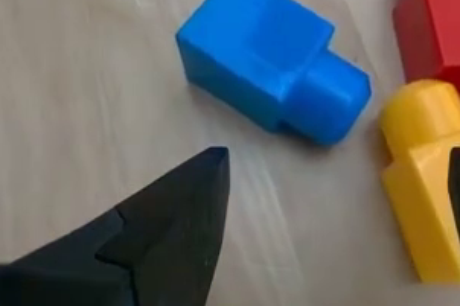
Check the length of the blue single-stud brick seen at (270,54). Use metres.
0.059 metres
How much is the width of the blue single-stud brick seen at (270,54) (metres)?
0.040 metres
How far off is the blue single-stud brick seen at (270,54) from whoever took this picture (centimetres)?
14.6 centimetres
